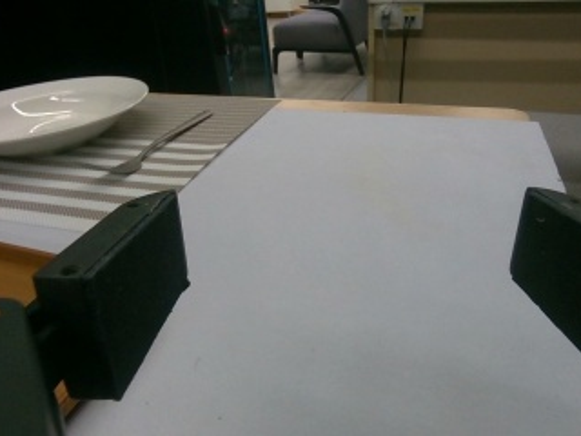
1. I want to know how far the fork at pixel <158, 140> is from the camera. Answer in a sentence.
As far as I can tell, the fork at pixel <158, 140> is 40.1 centimeters from the camera.
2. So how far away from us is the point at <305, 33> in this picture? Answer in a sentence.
The range from the camera to the point at <305, 33> is 307.9 centimeters.
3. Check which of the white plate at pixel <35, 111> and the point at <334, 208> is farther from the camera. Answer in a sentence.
Between the point at <334, 208> and the white plate at pixel <35, 111>, the one that lies farther from the camera is the white plate at pixel <35, 111>.
